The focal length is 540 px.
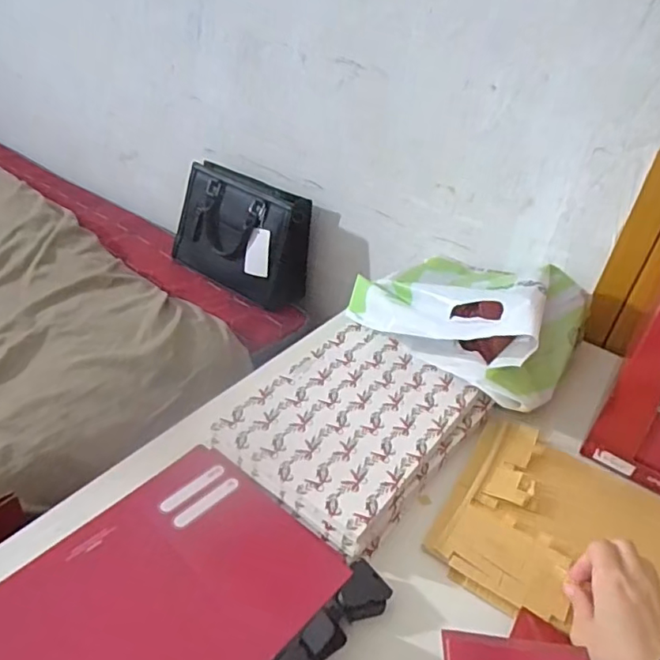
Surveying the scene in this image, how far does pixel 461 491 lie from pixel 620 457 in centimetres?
17.4

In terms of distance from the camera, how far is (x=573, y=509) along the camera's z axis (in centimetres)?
50.7

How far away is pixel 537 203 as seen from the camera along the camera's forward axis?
753mm

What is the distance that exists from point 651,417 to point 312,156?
2.208ft

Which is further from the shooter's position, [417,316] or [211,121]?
[211,121]

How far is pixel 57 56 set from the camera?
127.4cm

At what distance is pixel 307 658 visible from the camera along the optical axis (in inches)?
14.73

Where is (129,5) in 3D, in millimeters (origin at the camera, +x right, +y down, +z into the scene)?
(-394, -637, 1053)

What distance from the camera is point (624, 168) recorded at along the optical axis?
67.4 centimetres

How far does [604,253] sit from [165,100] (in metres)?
0.86

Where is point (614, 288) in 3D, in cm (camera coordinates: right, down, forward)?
(36.9, -5.5, 71.5)

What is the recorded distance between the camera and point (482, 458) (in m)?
0.54

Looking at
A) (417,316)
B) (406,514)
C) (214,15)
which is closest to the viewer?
(406,514)

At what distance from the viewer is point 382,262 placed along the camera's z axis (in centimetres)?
95.1

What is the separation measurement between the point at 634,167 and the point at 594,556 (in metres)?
0.48

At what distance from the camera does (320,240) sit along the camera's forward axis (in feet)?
3.31

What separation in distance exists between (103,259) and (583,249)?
79.7cm

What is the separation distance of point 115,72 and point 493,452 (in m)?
1.13

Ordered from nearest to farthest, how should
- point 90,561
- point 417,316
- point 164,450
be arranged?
point 90,561 < point 164,450 < point 417,316

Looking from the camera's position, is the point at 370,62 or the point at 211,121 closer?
the point at 370,62

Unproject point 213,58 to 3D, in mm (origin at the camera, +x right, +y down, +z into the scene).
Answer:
(-214, -494, 983)

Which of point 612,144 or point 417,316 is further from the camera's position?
point 612,144

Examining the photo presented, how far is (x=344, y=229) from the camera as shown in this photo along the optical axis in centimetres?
97.8
